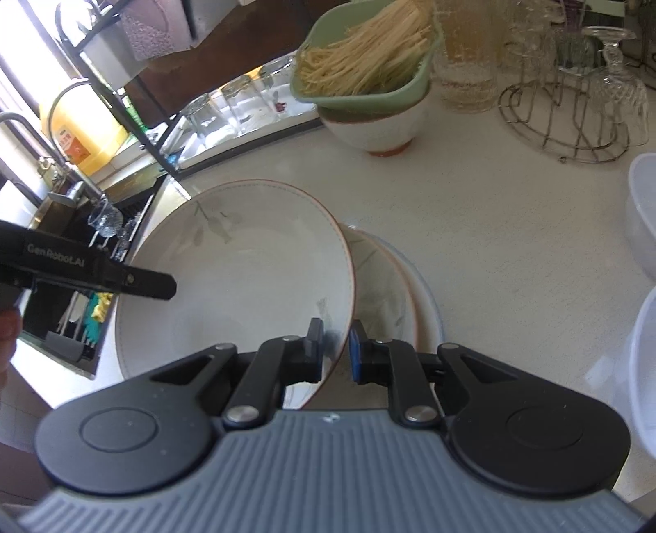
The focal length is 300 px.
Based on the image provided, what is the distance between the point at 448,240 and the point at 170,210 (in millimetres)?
385

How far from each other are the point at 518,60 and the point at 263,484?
0.374 m

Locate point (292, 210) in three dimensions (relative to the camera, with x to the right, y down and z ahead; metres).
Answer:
(-0.023, -0.024, 0.177)

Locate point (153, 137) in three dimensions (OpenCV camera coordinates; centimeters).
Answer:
(-32.9, -20.9, 45.5)

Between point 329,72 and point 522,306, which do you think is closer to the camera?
point 522,306

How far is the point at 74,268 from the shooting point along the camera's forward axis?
109 mm

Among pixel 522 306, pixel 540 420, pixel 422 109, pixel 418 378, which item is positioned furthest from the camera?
pixel 422 109

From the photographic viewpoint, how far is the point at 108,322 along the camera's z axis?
32.6cm

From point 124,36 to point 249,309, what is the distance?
1.275ft

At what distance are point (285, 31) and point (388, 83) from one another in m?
0.212

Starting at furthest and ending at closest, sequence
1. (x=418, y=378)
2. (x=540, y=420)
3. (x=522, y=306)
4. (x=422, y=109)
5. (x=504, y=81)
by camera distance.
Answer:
(x=504, y=81), (x=422, y=109), (x=522, y=306), (x=418, y=378), (x=540, y=420)

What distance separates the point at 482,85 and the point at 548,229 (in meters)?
0.188

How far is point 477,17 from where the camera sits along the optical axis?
8.80 inches

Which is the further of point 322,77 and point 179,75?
point 179,75

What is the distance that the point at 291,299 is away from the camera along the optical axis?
179 millimetres

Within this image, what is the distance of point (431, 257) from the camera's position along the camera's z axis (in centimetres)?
22.4

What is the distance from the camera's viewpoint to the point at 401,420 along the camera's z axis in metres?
0.053

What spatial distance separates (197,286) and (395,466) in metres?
0.185

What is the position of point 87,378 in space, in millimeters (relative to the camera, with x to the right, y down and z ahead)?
(-336, 174, 284)

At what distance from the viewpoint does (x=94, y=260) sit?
0.121 m

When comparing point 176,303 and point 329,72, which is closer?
point 176,303

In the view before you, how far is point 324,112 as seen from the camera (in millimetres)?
260

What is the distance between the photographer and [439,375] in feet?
0.266
